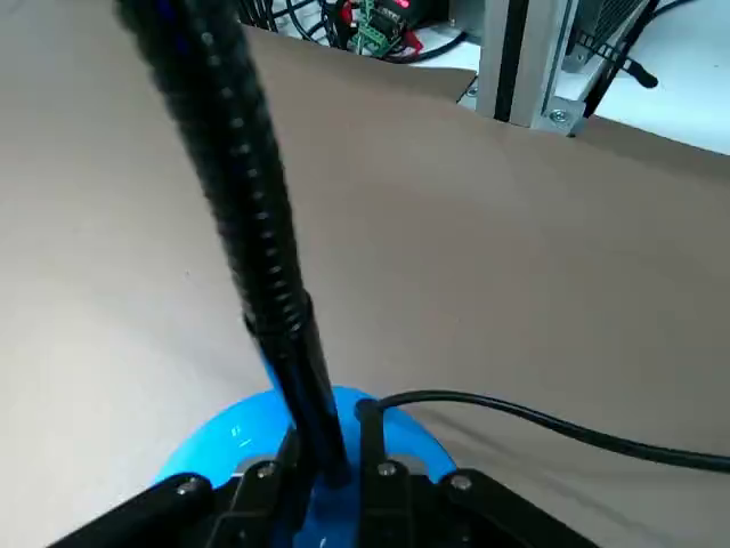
tool tip to the black gooseneck at (245, 207): 12 cm
